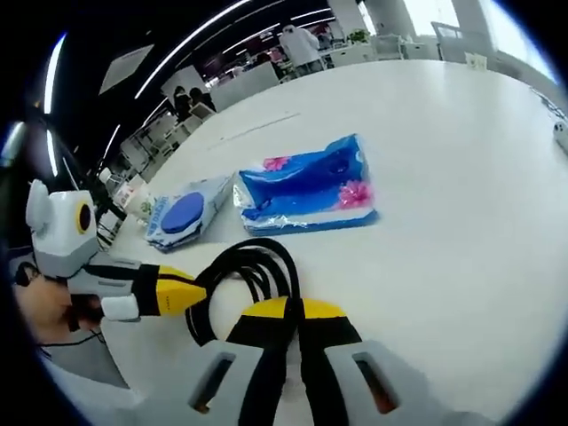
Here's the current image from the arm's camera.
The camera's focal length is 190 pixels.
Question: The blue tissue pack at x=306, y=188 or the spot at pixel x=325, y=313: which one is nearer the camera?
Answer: The spot at pixel x=325, y=313

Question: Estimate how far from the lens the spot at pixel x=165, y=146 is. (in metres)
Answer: 3.778 metres

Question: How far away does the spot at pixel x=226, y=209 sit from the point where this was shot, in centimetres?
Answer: 23.2 centimetres

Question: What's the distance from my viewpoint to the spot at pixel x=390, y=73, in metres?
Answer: 0.393 metres

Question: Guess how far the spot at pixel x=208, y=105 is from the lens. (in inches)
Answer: 94.0 inches

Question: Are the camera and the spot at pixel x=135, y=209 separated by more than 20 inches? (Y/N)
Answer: N

